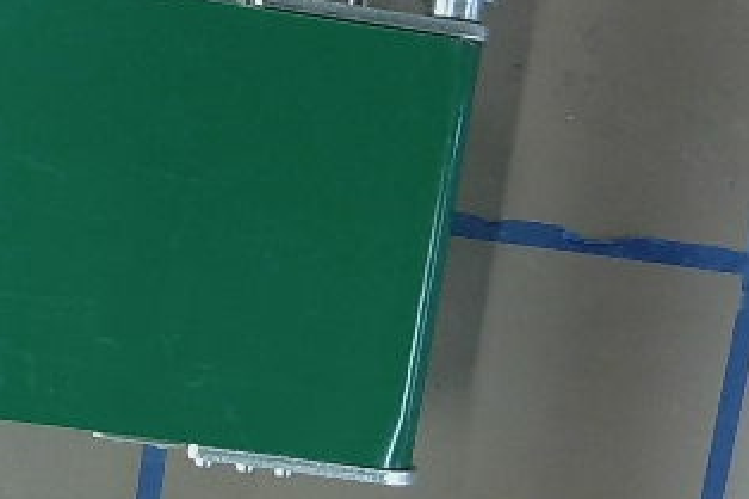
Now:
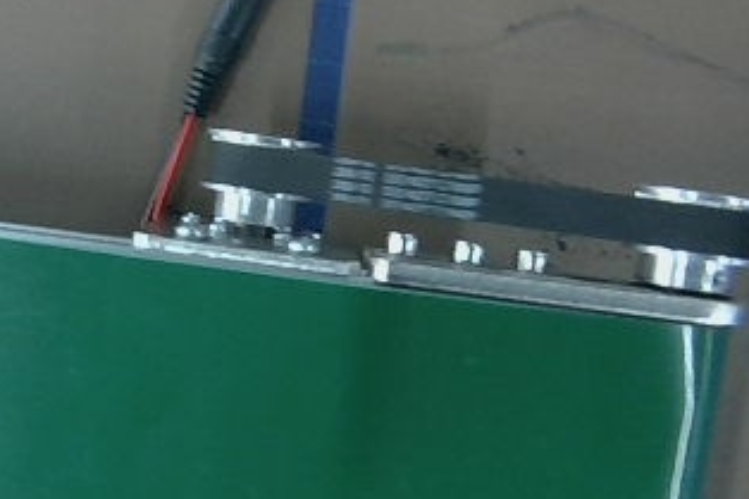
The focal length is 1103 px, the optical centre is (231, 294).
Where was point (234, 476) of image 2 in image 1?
[164, 136]
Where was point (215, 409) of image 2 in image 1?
[152, 91]
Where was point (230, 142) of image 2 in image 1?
out of view
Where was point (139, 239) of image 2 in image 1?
out of view
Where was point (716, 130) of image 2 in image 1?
out of view
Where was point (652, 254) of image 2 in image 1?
out of view
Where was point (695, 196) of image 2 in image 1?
out of view
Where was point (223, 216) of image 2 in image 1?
out of view
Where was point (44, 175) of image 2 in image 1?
out of view
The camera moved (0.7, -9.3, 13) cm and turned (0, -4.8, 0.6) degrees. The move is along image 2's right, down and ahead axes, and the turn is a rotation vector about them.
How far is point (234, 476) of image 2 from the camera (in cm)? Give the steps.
In image 1: (164, 136)
Lens distortion: small
Corrected for the turn = (164, 136) rotated by (0, 4.8, -0.6) degrees = (255, 136)
Shift in y = 136 - 476 = -340 px
Pixels from centre = 136 - 294 = -158 px
Depth = (focal length × move down - pixels from centre × move ahead) / shift = (1103 × (-9.3) - (-158) × 13) / (-340) = (-10257.9 - (-2054)) / (-340) = -8203.9 / (-340) = 24.1 cm
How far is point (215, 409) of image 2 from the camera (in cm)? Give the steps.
In image 1: (152, 91)
Lens distortion: small
Corrected for the turn = (152, 91) rotated by (0, 4.8, -0.6) degrees = (242, 92)
Shift in y = 92 - 409 = -317 px
Pixels from centre = 92 - 294 = -202 px
Depth = (focal length × move down - pixels from centre × move ahead) / shift = (1103 × (-9.3) - (-202) × 13) / (-317) = (-10257.9 - (-2626)) / (-317) = -7631.9 / (-317) = 24.1 cm
